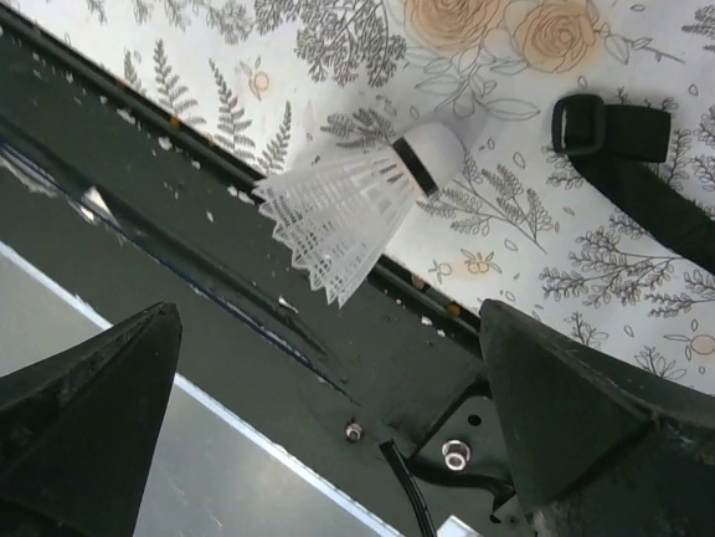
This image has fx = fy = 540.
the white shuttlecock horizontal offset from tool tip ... 2.7 cm right
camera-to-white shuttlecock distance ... 23.0 cm
